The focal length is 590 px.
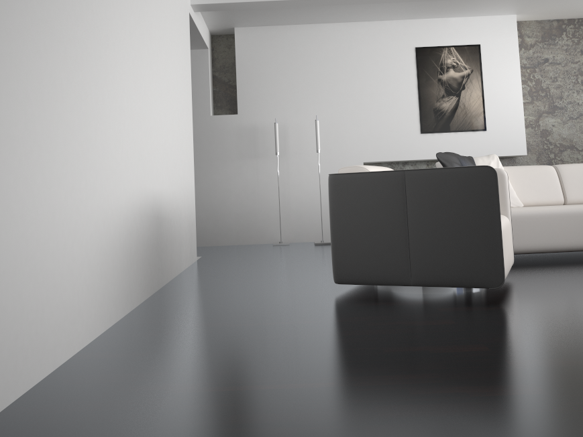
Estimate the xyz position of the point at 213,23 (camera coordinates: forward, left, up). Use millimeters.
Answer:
(6396, 879, 2184)

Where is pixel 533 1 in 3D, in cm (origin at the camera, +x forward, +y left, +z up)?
(616, -259, 232)

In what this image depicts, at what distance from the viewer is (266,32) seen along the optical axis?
21.7 ft

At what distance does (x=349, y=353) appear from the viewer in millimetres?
2129

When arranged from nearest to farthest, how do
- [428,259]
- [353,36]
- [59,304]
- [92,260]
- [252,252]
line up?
[59,304] < [92,260] < [428,259] < [252,252] < [353,36]

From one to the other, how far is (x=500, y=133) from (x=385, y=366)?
538 centimetres

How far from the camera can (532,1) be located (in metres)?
6.16

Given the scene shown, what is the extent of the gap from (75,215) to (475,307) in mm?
1811

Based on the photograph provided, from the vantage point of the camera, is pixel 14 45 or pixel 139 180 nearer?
pixel 14 45

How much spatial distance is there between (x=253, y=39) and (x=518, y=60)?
120 inches

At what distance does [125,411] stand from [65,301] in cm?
67

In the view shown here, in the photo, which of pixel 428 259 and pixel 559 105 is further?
pixel 559 105

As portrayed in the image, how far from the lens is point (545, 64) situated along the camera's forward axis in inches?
274

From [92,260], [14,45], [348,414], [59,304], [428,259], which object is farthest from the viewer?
[428,259]

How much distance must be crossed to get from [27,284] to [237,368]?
71cm

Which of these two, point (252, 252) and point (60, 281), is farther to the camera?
point (252, 252)

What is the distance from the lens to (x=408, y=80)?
6.67m

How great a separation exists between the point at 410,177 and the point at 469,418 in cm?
177

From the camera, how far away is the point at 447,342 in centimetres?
223

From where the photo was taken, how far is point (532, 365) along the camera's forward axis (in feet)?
6.29

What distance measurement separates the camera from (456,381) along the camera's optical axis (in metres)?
1.79

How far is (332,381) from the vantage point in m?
1.84

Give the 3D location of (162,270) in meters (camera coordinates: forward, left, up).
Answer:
(3.83, 0.83, -0.33)
